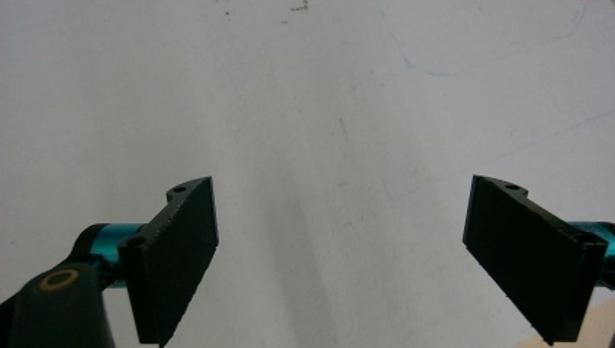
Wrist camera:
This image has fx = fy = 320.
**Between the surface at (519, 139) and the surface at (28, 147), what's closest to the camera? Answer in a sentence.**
Of the surface at (28, 147) and the surface at (519, 139), the one nearer the lens is the surface at (28, 147).

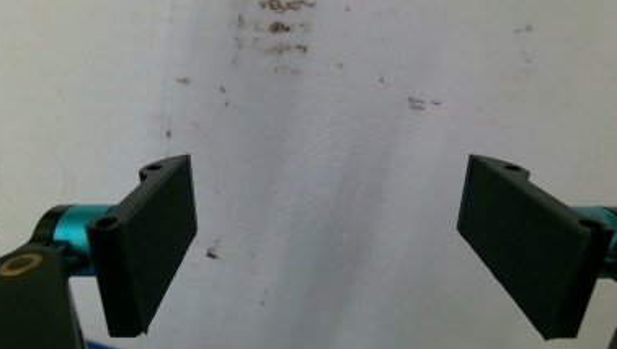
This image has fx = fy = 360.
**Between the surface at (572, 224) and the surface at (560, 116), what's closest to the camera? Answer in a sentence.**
Of the surface at (560, 116) and the surface at (572, 224), the one nearer the lens is the surface at (572, 224).

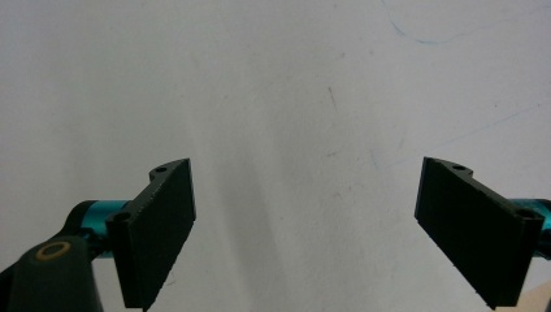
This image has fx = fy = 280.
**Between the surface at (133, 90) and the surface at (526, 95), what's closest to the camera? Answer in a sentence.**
Of the surface at (526, 95) and the surface at (133, 90), the one nearer the lens is the surface at (133, 90).

